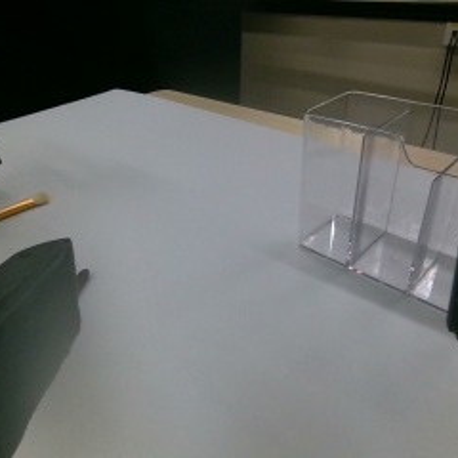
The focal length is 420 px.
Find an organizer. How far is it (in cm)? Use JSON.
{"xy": [424, 172], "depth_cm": 21.3}
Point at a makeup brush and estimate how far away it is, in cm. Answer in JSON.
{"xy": [41, 199], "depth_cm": 37.9}
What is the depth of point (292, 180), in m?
0.395
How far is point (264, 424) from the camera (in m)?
0.190
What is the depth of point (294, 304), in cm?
25.5
